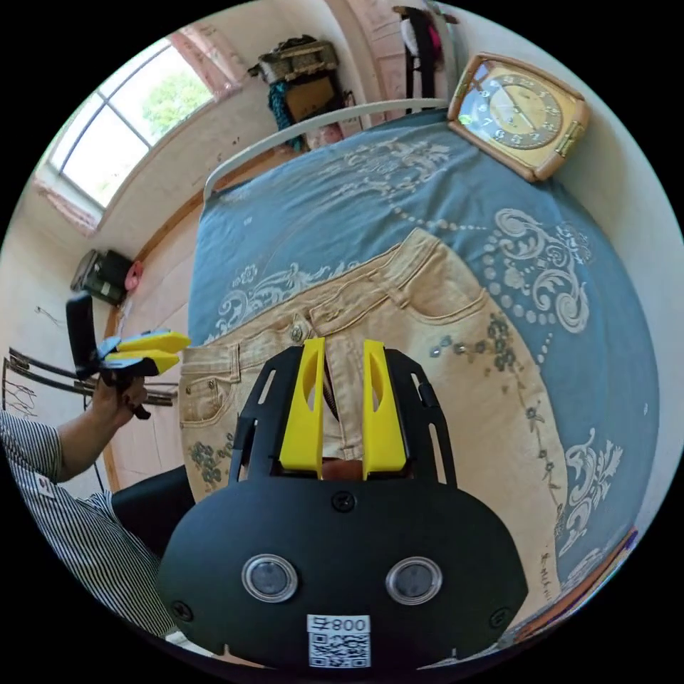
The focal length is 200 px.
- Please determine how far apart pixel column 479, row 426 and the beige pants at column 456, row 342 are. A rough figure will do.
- roughly 10 centimetres
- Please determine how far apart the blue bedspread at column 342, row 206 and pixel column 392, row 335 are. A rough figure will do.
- roughly 28 centimetres
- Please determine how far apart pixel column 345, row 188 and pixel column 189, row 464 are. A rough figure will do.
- roughly 59 centimetres
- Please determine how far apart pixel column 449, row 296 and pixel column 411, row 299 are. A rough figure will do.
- roughly 5 centimetres
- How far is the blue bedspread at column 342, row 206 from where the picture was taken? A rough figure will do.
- roughly 33 centimetres
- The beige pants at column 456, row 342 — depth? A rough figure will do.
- roughly 21 centimetres
